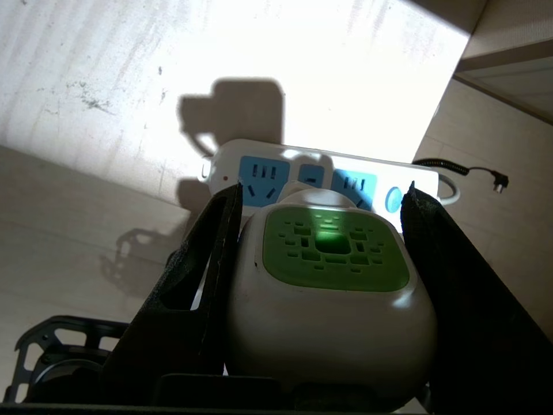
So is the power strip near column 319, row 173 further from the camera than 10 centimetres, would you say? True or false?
True.
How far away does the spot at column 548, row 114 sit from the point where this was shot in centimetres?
Around 99.7 centimetres.
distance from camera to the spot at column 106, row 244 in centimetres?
Around 106.6 centimetres.
